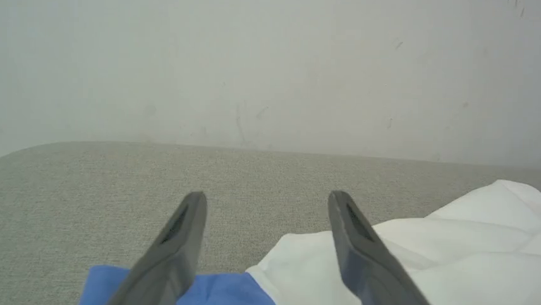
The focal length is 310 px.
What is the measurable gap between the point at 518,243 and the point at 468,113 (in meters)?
0.392

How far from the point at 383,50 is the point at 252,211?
0.349 m

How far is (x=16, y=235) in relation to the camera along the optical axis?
24.1 cm

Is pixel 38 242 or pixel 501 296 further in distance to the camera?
pixel 38 242

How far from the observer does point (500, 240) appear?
22.2 cm

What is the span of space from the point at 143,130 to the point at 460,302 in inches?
19.72

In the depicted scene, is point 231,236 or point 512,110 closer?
point 231,236

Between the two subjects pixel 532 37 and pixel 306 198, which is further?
pixel 532 37

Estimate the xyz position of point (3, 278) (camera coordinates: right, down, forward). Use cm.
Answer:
(-18.2, 8.6, 20.8)

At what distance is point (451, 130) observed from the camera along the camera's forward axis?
563 millimetres

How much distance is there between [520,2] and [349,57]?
0.879 feet

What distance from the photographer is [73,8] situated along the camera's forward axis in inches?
16.82

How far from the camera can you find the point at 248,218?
267 millimetres

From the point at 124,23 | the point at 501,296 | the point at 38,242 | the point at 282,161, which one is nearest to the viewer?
the point at 501,296

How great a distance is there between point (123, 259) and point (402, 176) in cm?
29.2

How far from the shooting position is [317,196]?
30.3 cm

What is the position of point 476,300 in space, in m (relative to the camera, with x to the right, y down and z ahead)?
(0.122, 0.088, 0.177)

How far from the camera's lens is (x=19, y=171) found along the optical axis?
0.325m

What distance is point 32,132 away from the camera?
52.4 centimetres

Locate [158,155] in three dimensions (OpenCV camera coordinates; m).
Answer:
(-0.131, 0.004, 0.365)

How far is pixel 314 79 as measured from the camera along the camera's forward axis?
50.0 cm

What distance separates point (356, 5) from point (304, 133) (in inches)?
8.57

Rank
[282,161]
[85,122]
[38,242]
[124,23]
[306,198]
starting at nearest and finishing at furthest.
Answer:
1. [38,242]
2. [306,198]
3. [282,161]
4. [124,23]
5. [85,122]
